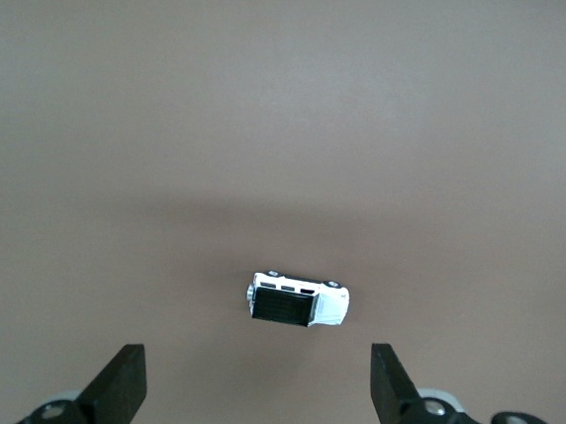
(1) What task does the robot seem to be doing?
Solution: Picking up a toy car
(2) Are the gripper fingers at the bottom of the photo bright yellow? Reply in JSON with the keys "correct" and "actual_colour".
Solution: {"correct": false, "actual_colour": "black"}
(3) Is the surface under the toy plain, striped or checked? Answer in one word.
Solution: Plain
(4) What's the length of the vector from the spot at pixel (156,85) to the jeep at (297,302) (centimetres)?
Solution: 32.0 cm
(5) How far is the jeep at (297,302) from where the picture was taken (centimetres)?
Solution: 47.2 cm
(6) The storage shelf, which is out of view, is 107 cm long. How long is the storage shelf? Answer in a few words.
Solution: 107 cm long
